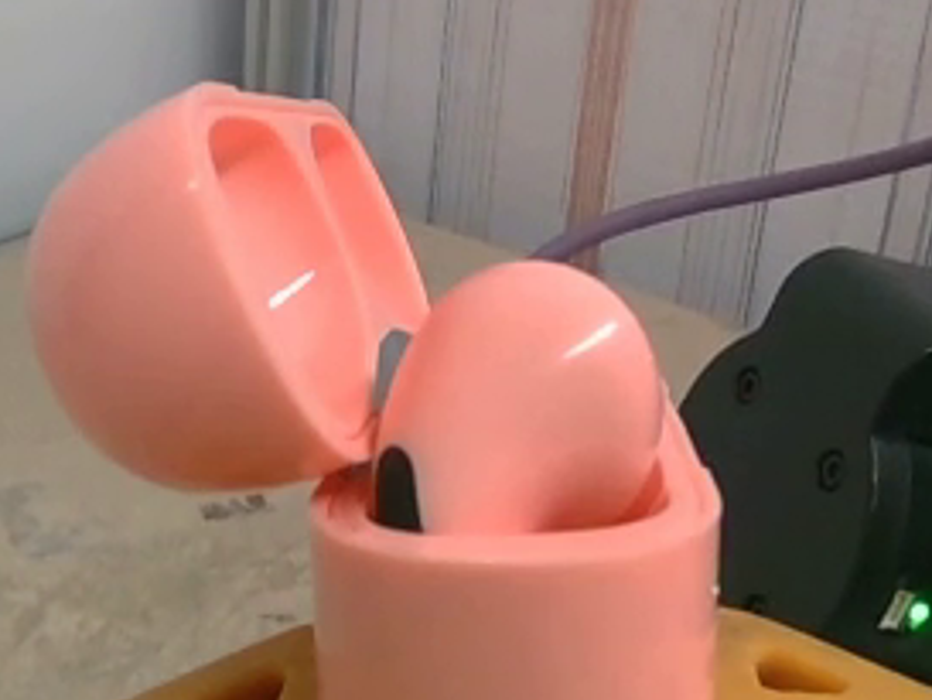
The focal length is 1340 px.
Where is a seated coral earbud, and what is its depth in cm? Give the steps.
Position in the image: (527, 397)
Edge pixels: (387, 399), (664, 399)
Size in the image = 664 - 387 = 277 px
Physical size ≈ 1.4 cm
Depth = focal length * physical size / size in the image = 1340 * 1.4 / 277 = 6.8 cm
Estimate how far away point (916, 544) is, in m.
0.196
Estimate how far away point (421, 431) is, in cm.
6.6
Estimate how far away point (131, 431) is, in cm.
6.6
